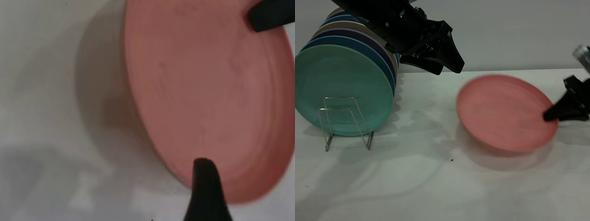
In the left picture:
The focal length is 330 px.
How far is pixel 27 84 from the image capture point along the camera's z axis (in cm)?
26.2

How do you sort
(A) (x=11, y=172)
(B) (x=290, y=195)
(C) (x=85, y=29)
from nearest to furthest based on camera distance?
(A) (x=11, y=172), (C) (x=85, y=29), (B) (x=290, y=195)

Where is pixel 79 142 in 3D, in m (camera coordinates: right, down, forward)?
(-0.056, 0.026, 0.271)

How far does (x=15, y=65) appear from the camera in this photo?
26.1 cm

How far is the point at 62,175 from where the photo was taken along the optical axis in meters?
0.261

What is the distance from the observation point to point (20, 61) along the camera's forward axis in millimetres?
263

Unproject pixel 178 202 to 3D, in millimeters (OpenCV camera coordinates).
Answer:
(28, 84, 299)

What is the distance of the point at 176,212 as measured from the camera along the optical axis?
0.297 meters

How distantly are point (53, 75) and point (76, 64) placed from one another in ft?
0.072

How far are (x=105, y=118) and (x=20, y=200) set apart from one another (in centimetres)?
9.0

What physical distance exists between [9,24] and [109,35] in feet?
0.270

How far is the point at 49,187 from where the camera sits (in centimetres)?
25.6

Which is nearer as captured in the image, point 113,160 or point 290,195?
point 113,160

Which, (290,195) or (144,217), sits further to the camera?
(290,195)

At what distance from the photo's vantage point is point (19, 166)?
0.250 meters

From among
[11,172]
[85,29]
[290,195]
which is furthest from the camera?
[290,195]

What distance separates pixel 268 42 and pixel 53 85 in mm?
202

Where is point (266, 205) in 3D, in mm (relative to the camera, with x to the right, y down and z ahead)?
(122, 98, 341)

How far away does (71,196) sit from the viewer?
0.858ft

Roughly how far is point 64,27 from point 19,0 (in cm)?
4.0

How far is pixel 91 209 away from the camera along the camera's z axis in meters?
0.266

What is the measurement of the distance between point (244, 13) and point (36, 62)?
0.623 feet

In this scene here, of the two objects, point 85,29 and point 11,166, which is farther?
point 85,29
